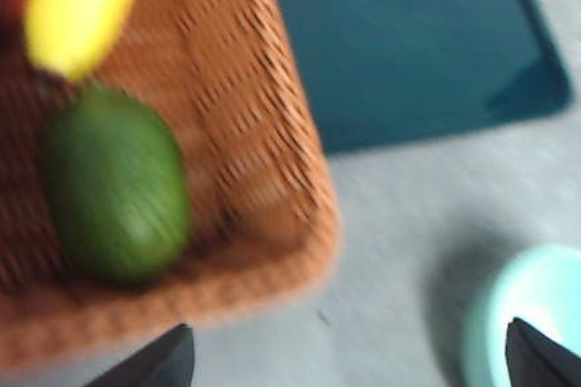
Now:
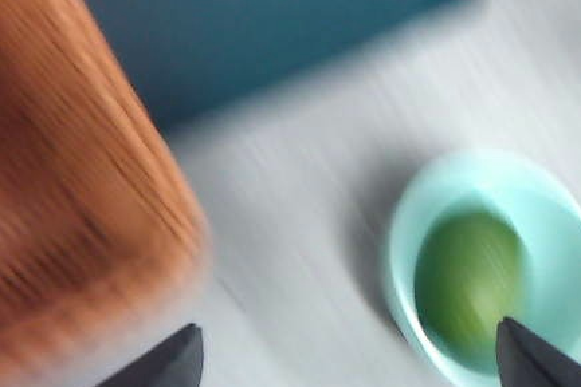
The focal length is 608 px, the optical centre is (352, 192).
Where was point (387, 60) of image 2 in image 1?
[486, 147]
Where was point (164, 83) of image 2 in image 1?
hidden
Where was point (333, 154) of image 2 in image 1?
[431, 219]
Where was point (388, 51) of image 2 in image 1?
[489, 139]
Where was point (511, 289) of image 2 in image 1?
out of view
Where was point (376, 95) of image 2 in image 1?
[474, 175]
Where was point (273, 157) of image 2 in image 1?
[379, 208]
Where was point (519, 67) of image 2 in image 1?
out of view
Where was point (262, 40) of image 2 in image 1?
[386, 104]
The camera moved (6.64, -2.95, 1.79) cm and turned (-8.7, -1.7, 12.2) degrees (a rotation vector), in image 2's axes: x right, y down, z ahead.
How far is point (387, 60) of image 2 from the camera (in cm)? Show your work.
Match in image 1: (486, 147)
Lens distortion: small
Without the rotation = (486, 147) rotated by (8.7, 1.7, -12.2) degrees = (486, 22)
Parallax in x = 486 − 387 = 99 px
Pixels from centre = 486 − 352 = 134 px
Depth = (focal length × move right − pixels from centre × move ahead) / parallax = (608 × 6.64 − 134 × 1.79) / 99 = (4037.12 − 239.86) / 99 = 3797.26 / 99 = 38.4 cm
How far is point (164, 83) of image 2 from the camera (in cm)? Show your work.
Match in image 1: hidden, so can't triangulate
Depth by eye ≈ 32.4 cm
